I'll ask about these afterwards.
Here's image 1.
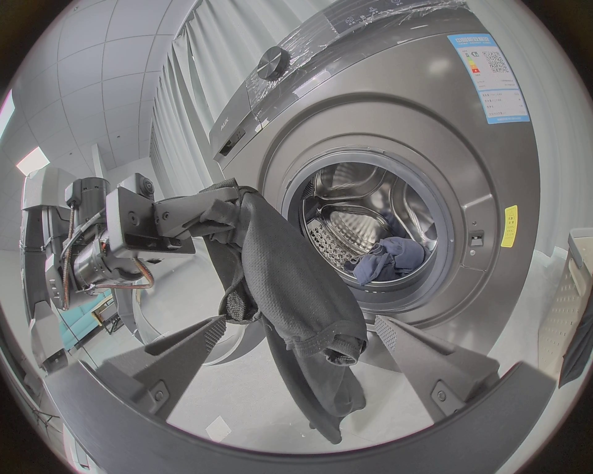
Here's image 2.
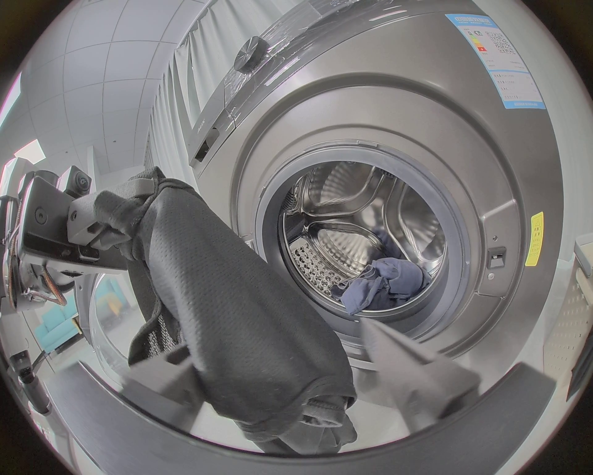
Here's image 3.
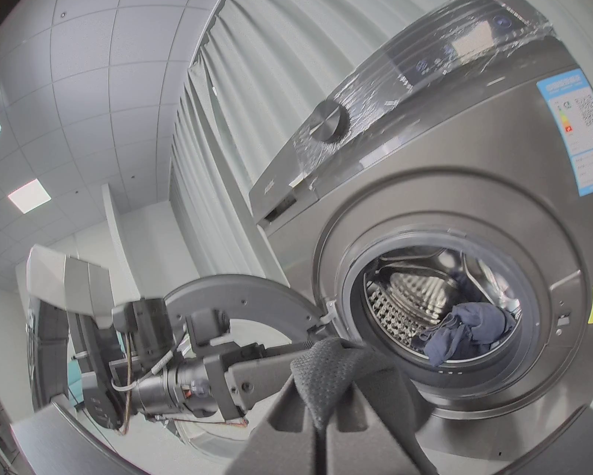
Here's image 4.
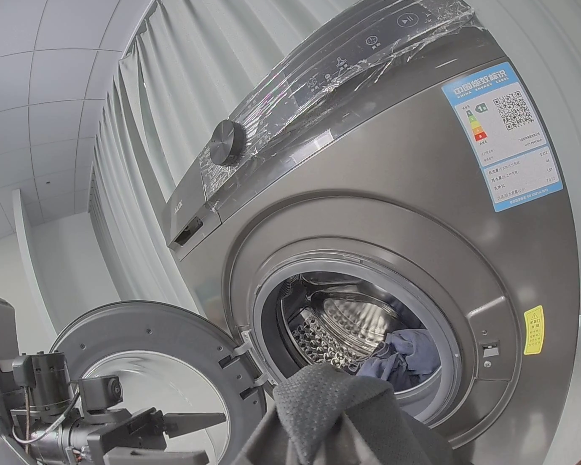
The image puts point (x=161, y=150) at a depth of fifty-two inches.
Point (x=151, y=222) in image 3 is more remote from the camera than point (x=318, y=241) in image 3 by one hundred twenty-two inches.
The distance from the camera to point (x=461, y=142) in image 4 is six inches.
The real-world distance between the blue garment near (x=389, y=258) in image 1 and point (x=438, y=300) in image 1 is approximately seven inches.
